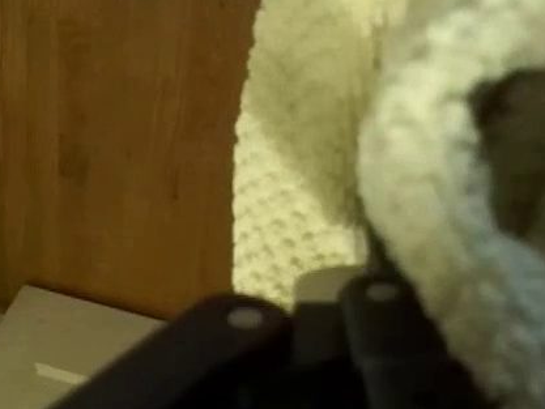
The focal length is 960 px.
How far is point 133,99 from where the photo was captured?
1.56 metres

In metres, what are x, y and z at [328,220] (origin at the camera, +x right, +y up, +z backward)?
(0.009, -0.003, -0.163)

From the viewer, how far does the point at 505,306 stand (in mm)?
115

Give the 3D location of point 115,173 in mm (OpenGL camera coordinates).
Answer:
(-272, 56, -1660)

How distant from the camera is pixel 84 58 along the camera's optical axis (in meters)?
1.53

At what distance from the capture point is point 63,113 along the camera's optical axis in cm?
160.5

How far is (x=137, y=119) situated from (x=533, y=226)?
1.48m

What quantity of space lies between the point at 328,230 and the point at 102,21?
137.1 cm

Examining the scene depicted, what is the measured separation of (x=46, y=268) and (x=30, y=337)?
0.13 meters

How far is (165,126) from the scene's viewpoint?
1.58m

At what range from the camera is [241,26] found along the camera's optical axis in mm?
1427

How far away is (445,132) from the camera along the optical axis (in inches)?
4.70

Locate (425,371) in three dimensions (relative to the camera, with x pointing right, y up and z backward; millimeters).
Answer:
(16, -18, -104)

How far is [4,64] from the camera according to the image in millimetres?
1564

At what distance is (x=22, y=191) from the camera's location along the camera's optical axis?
172.9 centimetres

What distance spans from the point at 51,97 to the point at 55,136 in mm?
80

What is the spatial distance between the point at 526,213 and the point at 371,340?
3.5 cm
